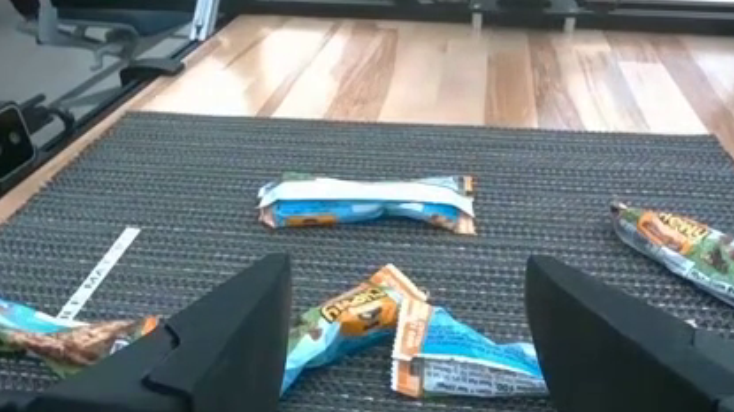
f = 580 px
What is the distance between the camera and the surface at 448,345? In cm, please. 25.2 centimetres
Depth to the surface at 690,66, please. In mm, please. 573 millimetres
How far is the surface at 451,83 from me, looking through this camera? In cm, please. 54.0 centimetres
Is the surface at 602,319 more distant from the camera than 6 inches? nope
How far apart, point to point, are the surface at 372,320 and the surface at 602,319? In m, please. 0.189 metres
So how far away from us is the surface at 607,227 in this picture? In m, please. 0.355 metres
